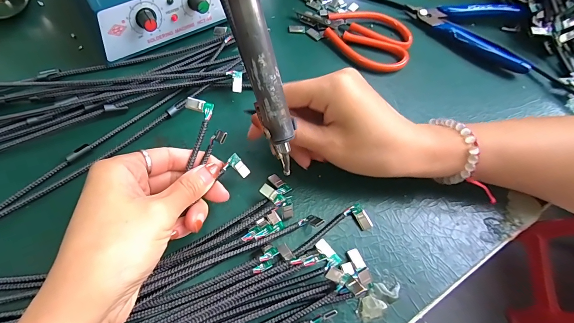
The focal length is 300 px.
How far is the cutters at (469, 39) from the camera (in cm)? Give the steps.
Edges: (416, 17), (524, 12)
True size ≈ 10.9 cm
Size in pixels = √((524 − 416)² + (17 − 12)²) = 108 px
Depth = focal length × true size / size in pixels = 300 × 10.9 / 108 = 30.3 cm
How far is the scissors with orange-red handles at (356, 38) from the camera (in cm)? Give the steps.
Edges: (296, 13), (412, 42)
True size ≈ 11.9 cm
Size in pixels = √((412 − 296)² + (42 − 13)²) = 120 px
Depth = focal length × true size / size in pixels = 300 × 11.9 / 120 = 29.8 cm
